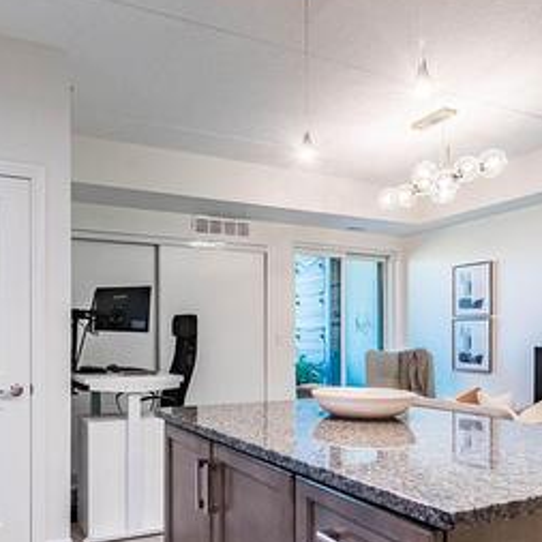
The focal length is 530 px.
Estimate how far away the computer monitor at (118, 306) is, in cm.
335.0
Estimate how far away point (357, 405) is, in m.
1.729
